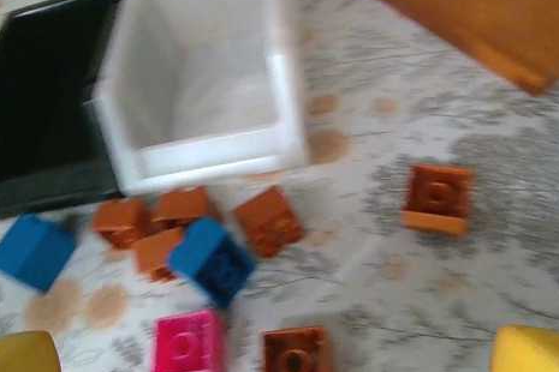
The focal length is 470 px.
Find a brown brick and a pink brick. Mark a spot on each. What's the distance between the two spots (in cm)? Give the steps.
Brown brick: pixel (296, 365), depth ≈ 22.3 cm
Pink brick: pixel (186, 346), depth ≈ 24.4 cm
Offset across the image ≈ 5.6 cm
Depth offset = 24.4 - 22.3 = 2.1 cm
Straight-line distance = √(offset across the image² + depth offset²) = √(5.6² + 2.1²) = 6.0 cm
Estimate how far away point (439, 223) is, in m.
0.24
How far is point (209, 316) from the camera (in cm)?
24.4
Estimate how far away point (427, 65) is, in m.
0.33
